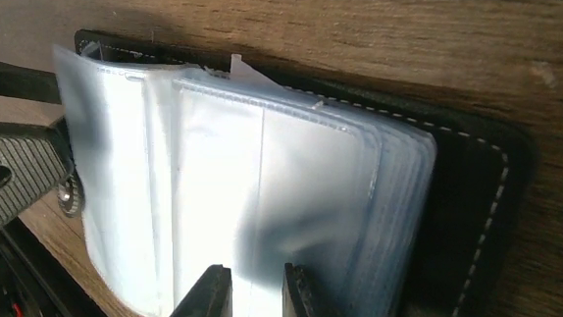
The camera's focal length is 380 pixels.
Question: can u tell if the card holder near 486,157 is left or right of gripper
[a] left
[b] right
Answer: [b] right

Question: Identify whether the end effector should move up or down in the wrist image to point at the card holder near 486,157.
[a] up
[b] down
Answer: [a] up

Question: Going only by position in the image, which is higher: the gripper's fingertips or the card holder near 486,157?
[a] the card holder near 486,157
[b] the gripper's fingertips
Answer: [a] the card holder near 486,157

